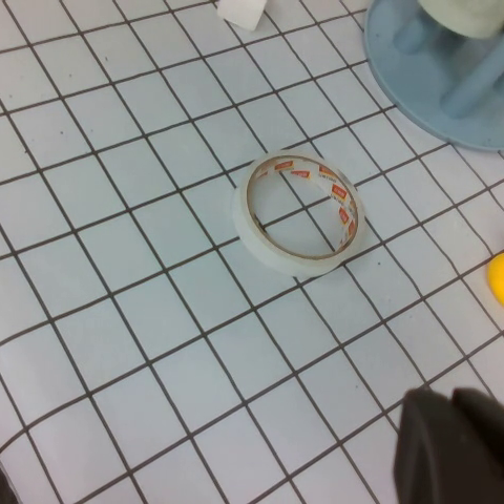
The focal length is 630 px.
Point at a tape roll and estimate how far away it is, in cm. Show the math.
Pixel: (294, 163)
Edge pixels: (250, 166), (343, 260)
Span in the image = sqrt((343 - 250)^2 + (260 - 166)^2) = 132 px
Real span ≈ 8.6 cm
Depth = focal length * real span / span in the image = 630 * 8.6 / 132 = 41.0 cm
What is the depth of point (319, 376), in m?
0.387
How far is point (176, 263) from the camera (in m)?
0.392
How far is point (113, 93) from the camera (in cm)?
43.2
